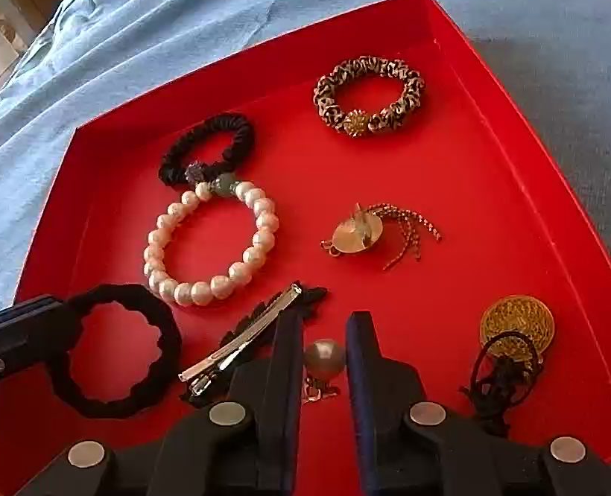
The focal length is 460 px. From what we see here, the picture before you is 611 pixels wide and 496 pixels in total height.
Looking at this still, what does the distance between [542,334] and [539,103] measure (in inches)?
4.70

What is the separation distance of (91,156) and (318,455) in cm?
23.7

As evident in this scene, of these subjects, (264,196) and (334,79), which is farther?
(334,79)

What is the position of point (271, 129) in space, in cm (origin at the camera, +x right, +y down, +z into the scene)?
(-1.9, -6.4, 24.2)

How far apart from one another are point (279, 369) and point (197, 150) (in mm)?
189

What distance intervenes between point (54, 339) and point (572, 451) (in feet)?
0.540

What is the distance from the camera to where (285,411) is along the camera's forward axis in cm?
8.3

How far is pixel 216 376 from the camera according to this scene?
0.163 m

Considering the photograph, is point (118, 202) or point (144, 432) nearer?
point (144, 432)

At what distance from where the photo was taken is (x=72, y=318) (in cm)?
15.8

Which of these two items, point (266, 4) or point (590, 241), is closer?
point (590, 241)

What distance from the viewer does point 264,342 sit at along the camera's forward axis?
0.553 feet

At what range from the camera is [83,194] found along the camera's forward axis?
0.261 meters

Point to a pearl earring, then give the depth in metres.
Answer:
(323, 356), 0.114 metres

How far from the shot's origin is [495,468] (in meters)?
0.065

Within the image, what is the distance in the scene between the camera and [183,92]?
0.848ft

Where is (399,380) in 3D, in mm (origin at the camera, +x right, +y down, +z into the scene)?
(20, 28, 93)

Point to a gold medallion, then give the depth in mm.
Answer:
(517, 325), 134 mm

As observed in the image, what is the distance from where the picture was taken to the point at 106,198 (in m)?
0.264
